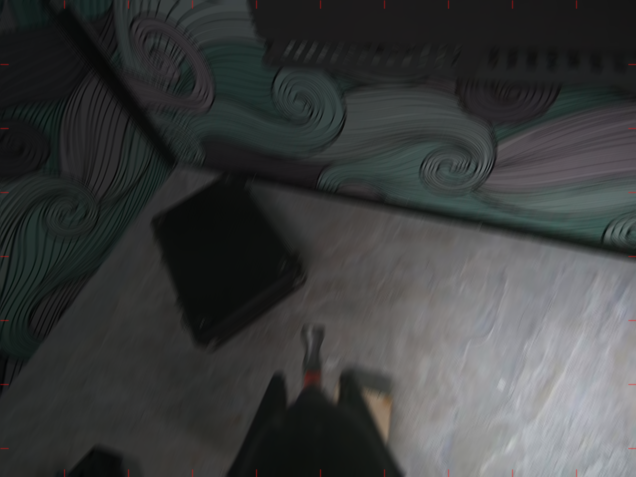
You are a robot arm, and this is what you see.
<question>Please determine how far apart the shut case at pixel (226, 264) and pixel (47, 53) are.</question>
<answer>510 mm.</answer>
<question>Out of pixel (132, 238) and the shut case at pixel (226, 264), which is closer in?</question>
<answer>The shut case at pixel (226, 264).</answer>
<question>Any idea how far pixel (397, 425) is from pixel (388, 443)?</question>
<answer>25 mm.</answer>
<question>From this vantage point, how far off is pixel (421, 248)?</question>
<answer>526 mm.</answer>
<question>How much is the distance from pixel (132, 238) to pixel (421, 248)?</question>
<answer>648 mm.</answer>
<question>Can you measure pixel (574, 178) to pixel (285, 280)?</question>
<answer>492 mm.</answer>
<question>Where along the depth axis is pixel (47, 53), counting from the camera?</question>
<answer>488 mm.</answer>
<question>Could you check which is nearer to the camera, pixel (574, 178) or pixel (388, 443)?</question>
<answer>Pixel (388, 443).</answer>
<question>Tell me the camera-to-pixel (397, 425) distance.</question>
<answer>389 mm.</answer>
